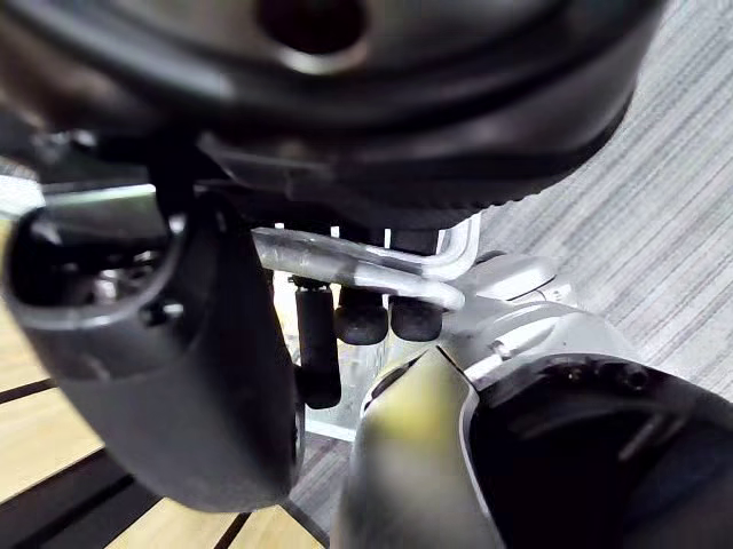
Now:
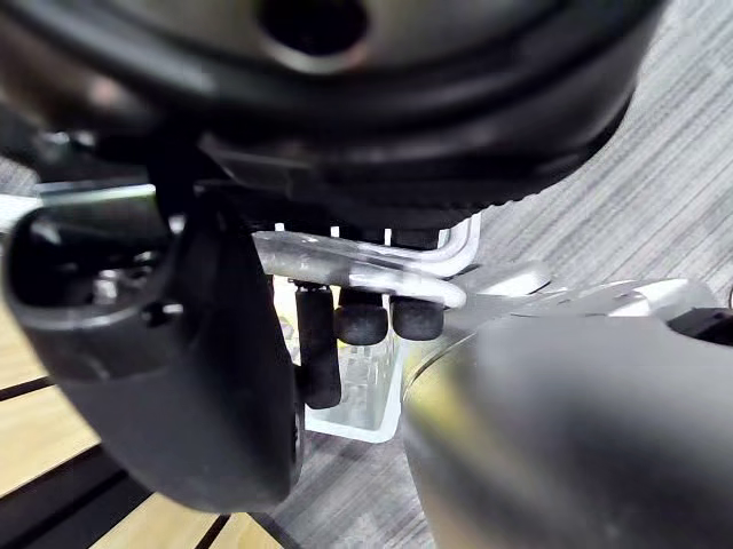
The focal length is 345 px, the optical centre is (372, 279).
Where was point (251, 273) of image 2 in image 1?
on the gripper
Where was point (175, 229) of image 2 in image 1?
on the gripper
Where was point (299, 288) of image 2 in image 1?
on the gripper
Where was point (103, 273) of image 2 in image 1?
on the gripper
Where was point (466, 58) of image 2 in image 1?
on the gripper
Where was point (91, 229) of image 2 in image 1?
on the gripper
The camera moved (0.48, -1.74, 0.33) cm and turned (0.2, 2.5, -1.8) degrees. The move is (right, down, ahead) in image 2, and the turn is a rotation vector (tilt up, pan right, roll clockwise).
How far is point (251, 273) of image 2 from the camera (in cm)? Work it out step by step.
Match in image 1: it moves with the camera, so can't triangulate
Estimated depth ≈ 6.5 cm
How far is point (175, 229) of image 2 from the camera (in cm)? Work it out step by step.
Match in image 1: it moves with the camera, so can't triangulate
Estimated depth ≈ 5.2 cm
